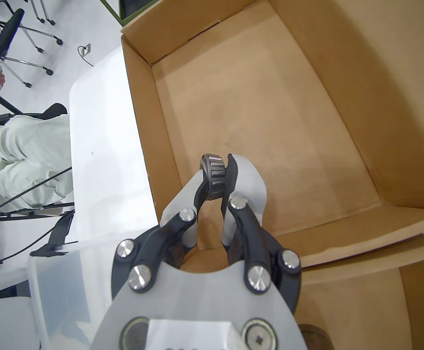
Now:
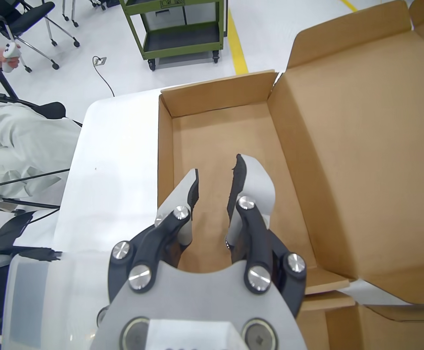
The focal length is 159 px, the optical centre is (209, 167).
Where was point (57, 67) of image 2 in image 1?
[51, 72]
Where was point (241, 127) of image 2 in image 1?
[239, 44]
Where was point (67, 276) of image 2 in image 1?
[97, 263]
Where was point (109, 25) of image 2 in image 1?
[82, 8]
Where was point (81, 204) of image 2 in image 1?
[90, 191]
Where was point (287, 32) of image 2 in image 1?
out of view
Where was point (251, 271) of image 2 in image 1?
on the gripper
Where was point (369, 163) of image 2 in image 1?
out of view
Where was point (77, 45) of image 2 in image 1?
[61, 43]
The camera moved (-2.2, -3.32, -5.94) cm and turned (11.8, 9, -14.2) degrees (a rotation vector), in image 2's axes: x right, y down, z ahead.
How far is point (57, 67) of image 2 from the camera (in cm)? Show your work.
Match in image 1: (51, 72)
Lens distortion: too large to triangulate
Depth ≈ 140.3 cm
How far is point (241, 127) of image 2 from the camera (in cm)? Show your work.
Match in image 1: (239, 44)
Lens distortion: too large to triangulate
Depth ≈ 30.1 cm
